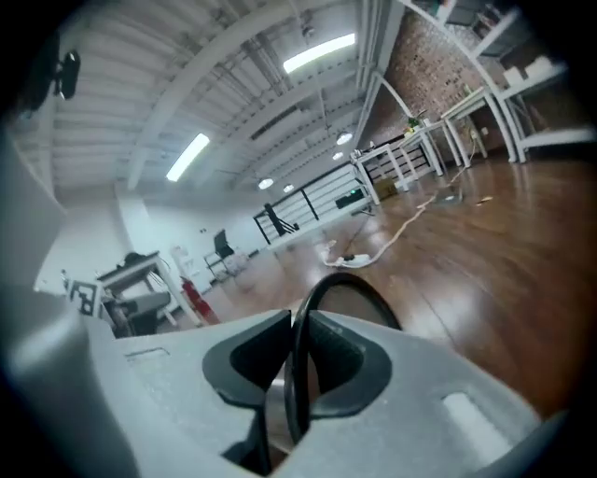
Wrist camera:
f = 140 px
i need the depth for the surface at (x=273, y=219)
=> 4.20m
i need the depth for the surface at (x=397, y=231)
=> 0.82m
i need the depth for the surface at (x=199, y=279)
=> 2.65m
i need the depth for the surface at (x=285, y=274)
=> 1.22m
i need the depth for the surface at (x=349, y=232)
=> 1.41m
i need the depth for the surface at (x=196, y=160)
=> 2.71m
